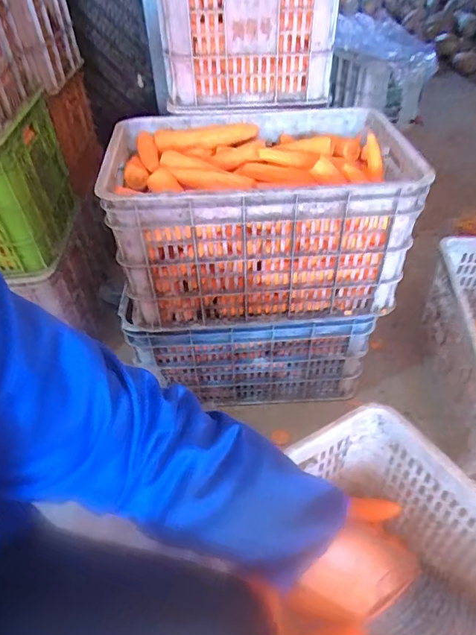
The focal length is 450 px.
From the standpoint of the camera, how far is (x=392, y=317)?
1215mm

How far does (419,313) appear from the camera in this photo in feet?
3.873

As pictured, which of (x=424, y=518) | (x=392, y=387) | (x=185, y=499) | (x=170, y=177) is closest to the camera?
(x=185, y=499)

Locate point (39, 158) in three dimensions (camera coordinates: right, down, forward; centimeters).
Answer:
(-43.6, -34.7, 104.0)

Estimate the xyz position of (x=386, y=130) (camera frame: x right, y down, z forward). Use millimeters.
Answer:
(295, -369, 916)

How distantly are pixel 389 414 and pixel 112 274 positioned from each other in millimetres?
897

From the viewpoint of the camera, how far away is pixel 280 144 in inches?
36.76

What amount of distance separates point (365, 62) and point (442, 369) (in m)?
1.756

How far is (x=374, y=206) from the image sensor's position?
727 millimetres

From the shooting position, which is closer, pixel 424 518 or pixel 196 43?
pixel 424 518

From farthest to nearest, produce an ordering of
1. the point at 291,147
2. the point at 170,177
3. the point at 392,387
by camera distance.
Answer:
the point at 392,387, the point at 291,147, the point at 170,177

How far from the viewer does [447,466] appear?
2.023ft

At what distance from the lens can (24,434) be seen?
10.82 inches

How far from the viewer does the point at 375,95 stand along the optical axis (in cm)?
220.4

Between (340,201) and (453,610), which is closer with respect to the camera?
(453,610)

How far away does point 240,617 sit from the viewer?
28.9 centimetres

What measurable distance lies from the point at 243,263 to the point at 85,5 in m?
1.184

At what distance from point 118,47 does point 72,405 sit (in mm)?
1650

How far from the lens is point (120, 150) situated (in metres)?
0.913

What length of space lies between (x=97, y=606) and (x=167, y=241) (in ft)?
1.854

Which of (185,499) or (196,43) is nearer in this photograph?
(185,499)

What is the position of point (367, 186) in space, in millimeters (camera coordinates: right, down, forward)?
(204, -203, 717)

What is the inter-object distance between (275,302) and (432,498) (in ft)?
1.405
